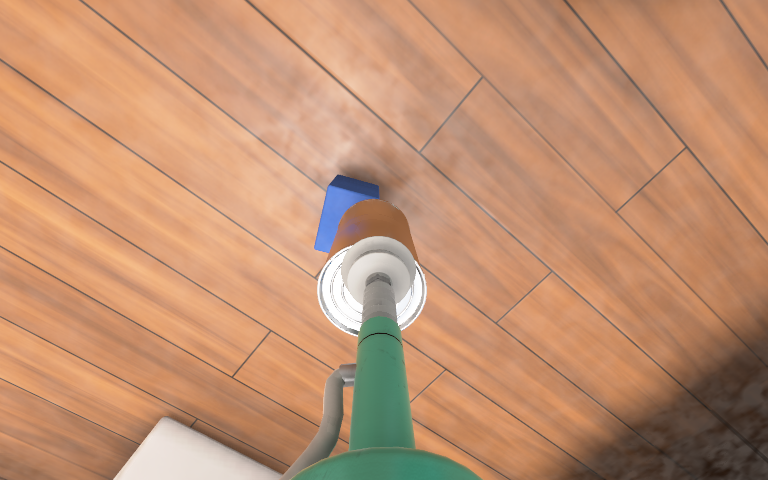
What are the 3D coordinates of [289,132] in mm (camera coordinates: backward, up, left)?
(-416, 140, 123)

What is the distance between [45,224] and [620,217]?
823mm

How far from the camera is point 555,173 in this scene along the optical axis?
1.451 ft

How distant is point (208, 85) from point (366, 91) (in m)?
0.20

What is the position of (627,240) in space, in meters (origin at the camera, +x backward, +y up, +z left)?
(-0.478, -0.001, -0.365)

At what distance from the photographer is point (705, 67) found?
0.40 metres

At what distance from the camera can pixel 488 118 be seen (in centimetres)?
41.6

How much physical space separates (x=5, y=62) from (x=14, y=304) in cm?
34.8

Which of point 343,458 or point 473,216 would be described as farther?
point 473,216

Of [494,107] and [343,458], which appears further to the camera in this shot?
[494,107]

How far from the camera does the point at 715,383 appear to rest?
22.62 inches

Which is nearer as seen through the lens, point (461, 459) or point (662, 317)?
point (662, 317)

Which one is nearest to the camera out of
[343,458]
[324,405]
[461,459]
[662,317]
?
[343,458]

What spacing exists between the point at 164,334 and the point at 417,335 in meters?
0.41

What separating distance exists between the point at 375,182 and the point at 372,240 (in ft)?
0.89

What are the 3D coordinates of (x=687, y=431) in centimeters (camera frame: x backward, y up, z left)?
(-61.3, -36.8, -58.3)

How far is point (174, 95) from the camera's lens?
1.307 ft

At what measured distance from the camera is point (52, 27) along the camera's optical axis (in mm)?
372

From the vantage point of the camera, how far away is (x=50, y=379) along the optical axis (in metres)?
0.54

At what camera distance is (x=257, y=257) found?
1.552ft

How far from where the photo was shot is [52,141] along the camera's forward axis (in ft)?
1.35

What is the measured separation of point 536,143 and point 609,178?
12.0 cm

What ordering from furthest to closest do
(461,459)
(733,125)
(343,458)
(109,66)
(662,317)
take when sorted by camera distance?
1. (461,459)
2. (662,317)
3. (733,125)
4. (109,66)
5. (343,458)
